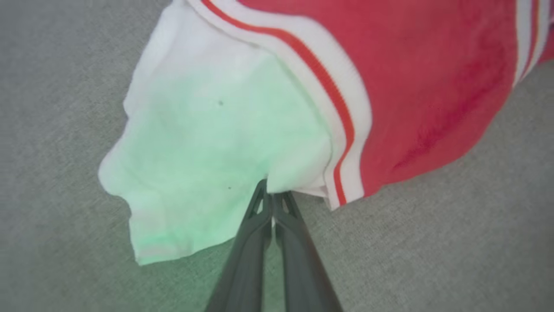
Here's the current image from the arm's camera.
Which sits in front relative to the camera, the spot at pixel 54,26 or the spot at pixel 76,258?
Answer:
the spot at pixel 76,258
How far is the spot at pixel 433,248 from me, looking through this camera? Give it in centimeters.
Answer:
11.7 centimetres
Which is nearer in depth, the spot at pixel 390,285 or the spot at pixel 39,186?
Answer:
the spot at pixel 390,285
What's the distance from my viewpoint to the spot at pixel 58,230? Give it in centimeters.
Answer:
13.2 centimetres
Looking at this photo, what's the depth of the spot at pixel 452,283? Give it in centimeters.
Answer:
11.7 centimetres
How far is the spot at pixel 39,186 to the spot at pixel 58,230? Give it in centimeters.
Answer:
3.5 centimetres
